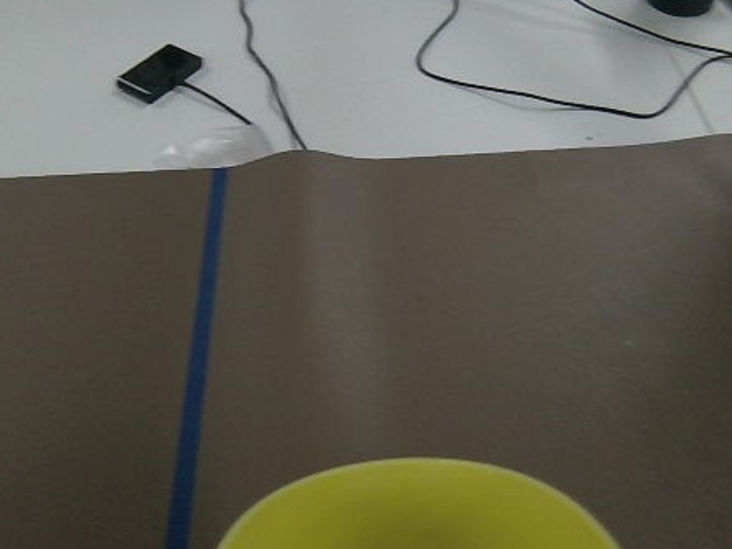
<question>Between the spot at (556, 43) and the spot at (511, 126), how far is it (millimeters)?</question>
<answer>134mm.</answer>
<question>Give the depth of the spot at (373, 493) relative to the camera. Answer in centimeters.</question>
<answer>17.9cm.</answer>
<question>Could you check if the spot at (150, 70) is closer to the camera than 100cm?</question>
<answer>Yes.</answer>
